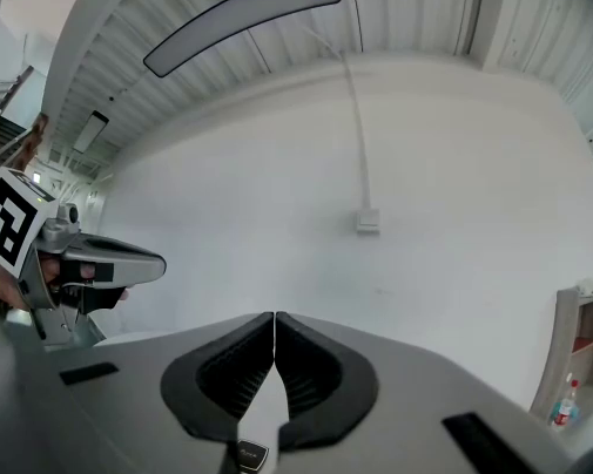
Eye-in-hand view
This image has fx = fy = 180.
1. Of the plain white wall at pixel 430,168 and pixel 167,102, which has the smaller depth?
Options: the plain white wall at pixel 430,168 | pixel 167,102
the plain white wall at pixel 430,168
2. What is the distance between the plain white wall at pixel 430,168 and pixel 167,102, measured point to point?
Options: 4.623 m | 2.278 m | 0.553 m | 1.122 m
2.278 m
3. How much distance separates the camera from pixel 187,134?
Options: 5.391 m | 0.577 m | 2.560 m | 1.216 m
1.216 m
4. What's the camera's distance to pixel 285,115?
Options: 1.944 m | 8.683 m | 0.920 m | 4.108 m
0.920 m
5. Camera-to-pixel 159,147 range?
Options: 0.739 m | 1.348 m
1.348 m
6. From the viewpoint of this shot, is pixel 379,178 under 2 m away?
Options: No | Yes
Yes
